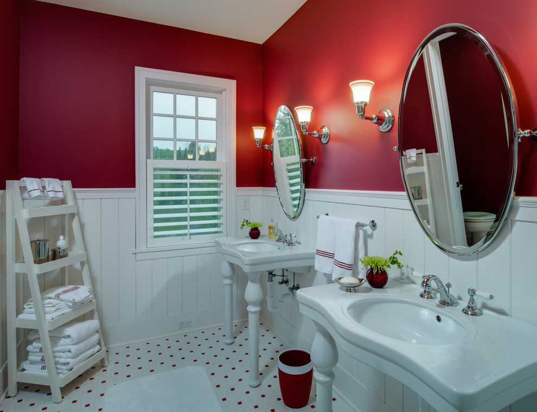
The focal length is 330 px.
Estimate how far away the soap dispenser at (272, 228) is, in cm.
274.0
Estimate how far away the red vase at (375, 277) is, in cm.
147.9
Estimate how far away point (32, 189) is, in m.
2.107
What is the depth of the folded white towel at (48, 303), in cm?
207.8
